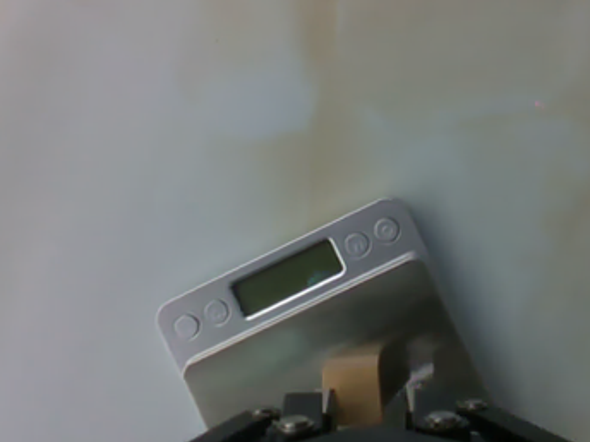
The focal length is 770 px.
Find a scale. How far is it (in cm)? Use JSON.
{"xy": [337, 292], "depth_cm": 28.8}
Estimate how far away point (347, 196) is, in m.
0.301
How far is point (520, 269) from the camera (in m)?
0.299
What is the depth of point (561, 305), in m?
0.298
